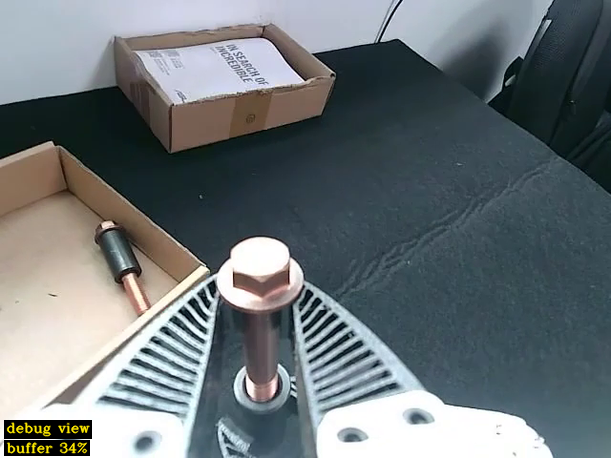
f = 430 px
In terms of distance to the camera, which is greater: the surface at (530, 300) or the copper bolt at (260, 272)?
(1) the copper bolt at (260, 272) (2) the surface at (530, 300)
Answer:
(2) the surface at (530, 300)
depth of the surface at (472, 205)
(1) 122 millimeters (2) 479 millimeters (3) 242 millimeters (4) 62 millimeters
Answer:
(2) 479 millimeters
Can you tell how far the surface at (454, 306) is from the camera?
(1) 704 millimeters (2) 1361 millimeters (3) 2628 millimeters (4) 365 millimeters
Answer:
(4) 365 millimeters
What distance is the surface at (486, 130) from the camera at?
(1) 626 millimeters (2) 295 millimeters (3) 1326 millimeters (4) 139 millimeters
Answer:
(1) 626 millimeters
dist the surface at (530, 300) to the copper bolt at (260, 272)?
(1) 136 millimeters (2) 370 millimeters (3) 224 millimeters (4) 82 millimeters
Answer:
(2) 370 millimeters
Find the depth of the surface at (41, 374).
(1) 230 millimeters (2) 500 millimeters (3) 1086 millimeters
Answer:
(1) 230 millimeters
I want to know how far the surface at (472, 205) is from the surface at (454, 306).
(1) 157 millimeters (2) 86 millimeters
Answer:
(1) 157 millimeters
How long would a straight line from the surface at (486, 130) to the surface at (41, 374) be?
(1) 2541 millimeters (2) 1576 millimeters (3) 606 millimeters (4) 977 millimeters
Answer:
(3) 606 millimeters
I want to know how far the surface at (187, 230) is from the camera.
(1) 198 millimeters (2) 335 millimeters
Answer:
(2) 335 millimeters
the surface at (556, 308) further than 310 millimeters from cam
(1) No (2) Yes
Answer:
(2) Yes
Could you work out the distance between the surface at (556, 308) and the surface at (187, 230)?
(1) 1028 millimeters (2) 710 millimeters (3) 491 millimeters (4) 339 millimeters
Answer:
(4) 339 millimeters
